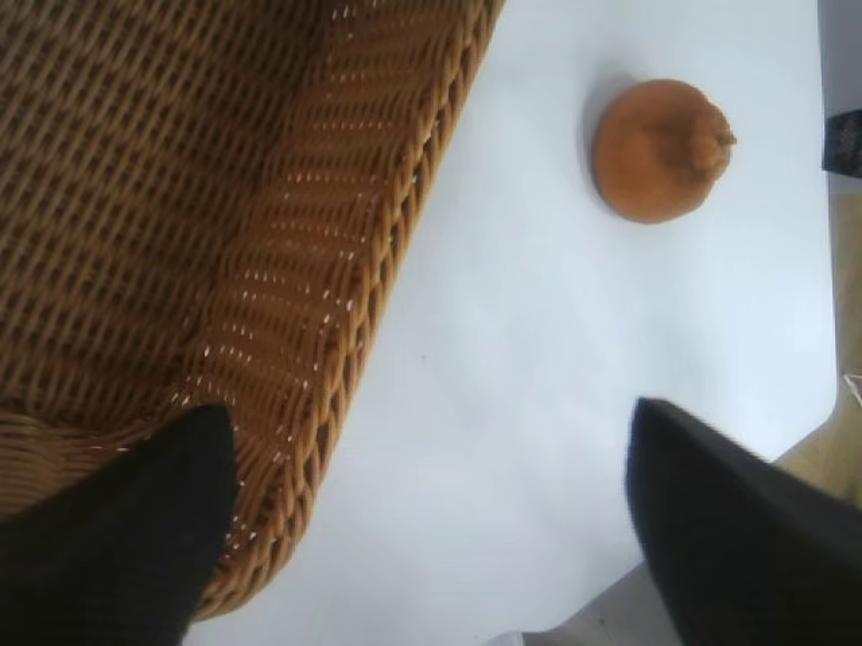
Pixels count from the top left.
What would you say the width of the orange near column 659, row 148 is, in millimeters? In reality, the orange near column 659, row 148 is 81 mm wide.
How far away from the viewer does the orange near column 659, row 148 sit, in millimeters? The orange near column 659, row 148 lies at roughly 419 mm from the camera.
